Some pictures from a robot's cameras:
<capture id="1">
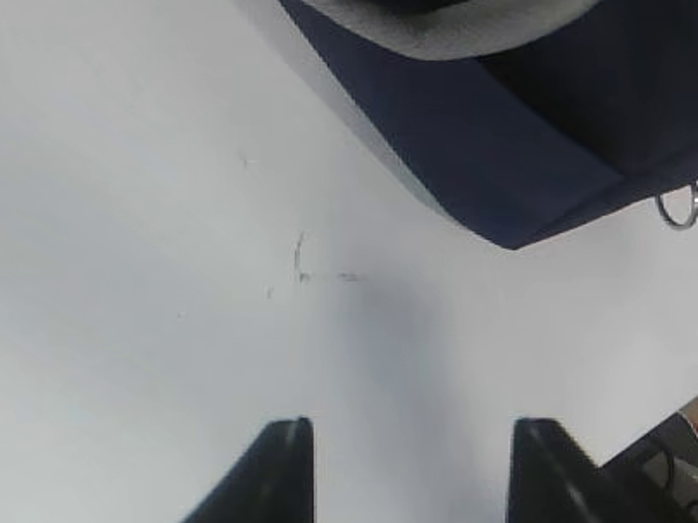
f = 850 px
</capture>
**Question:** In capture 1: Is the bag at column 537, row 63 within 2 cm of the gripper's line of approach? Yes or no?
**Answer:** no

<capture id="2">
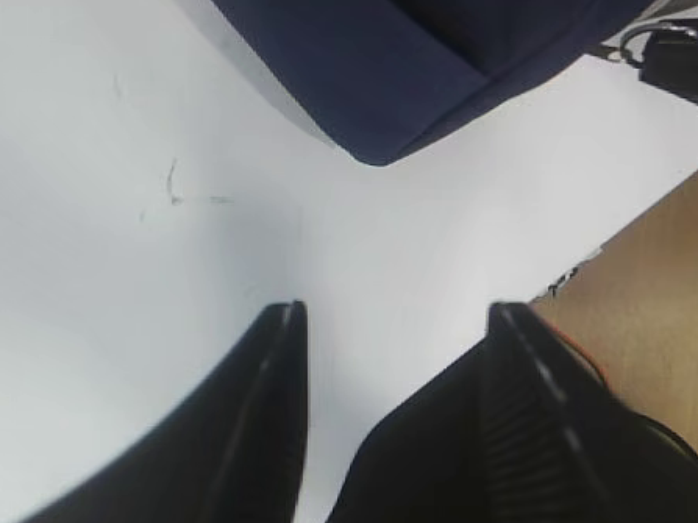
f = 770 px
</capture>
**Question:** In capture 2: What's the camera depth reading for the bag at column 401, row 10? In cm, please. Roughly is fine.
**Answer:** 25 cm

